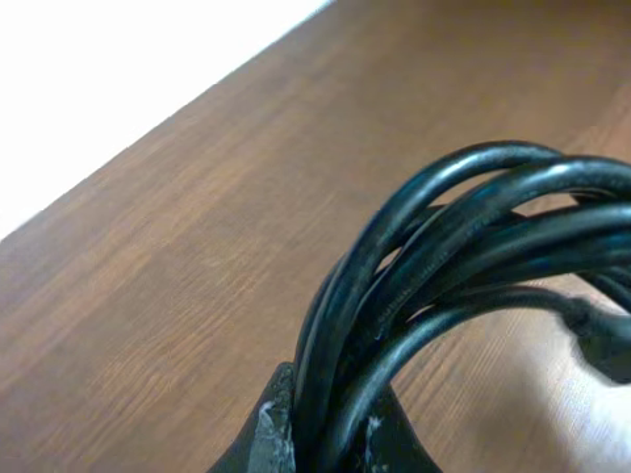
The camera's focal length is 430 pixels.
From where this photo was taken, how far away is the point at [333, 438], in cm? About 7.5 cm.
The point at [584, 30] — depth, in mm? Its depth is about 565 mm.
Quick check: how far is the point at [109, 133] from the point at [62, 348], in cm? Approximately 23.7 cm.
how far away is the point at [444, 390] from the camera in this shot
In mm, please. Roughly 317 mm from the viewpoint.
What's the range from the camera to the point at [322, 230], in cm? 41.4 cm from the camera.
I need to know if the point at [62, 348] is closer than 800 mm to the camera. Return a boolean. true
